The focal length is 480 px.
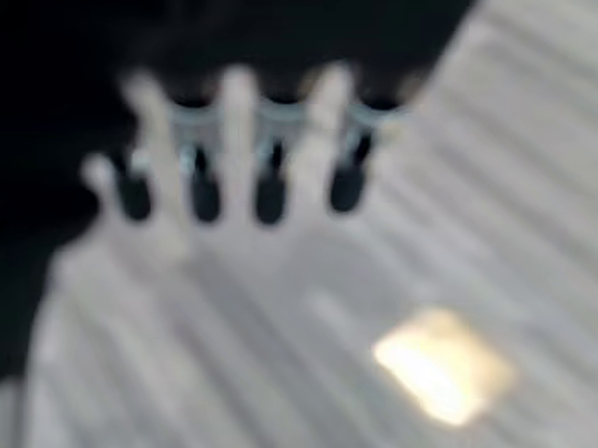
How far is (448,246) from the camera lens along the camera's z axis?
2.319ft

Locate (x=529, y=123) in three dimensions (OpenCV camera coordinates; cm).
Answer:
(34.5, -14.6, 80.7)

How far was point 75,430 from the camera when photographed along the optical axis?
60.7cm

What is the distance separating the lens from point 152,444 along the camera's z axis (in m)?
0.591

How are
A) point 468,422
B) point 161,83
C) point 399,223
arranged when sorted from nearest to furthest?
point 161,83, point 468,422, point 399,223

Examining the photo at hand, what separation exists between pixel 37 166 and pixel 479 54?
93.0 centimetres

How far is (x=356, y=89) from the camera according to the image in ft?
0.323

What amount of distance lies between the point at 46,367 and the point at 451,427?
0.563 meters

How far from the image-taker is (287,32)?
8.0 cm

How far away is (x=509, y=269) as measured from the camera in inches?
26.80

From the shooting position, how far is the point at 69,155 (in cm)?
6.3

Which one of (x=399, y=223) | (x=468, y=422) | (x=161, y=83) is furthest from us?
(x=399, y=223)

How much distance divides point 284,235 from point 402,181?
0.642ft

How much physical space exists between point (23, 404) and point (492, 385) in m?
0.618

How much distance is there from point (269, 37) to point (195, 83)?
2.0cm

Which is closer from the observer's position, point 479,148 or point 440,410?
point 440,410

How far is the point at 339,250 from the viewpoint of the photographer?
0.719 m

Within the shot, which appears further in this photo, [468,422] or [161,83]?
[468,422]

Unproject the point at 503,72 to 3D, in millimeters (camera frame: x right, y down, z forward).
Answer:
(324, -235, 864)

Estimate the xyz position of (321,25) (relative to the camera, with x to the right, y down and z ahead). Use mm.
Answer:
(3, -30, 80)

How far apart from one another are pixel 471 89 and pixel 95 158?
0.863 meters

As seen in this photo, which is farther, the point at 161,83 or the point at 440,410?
the point at 440,410

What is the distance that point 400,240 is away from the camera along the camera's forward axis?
0.719 metres
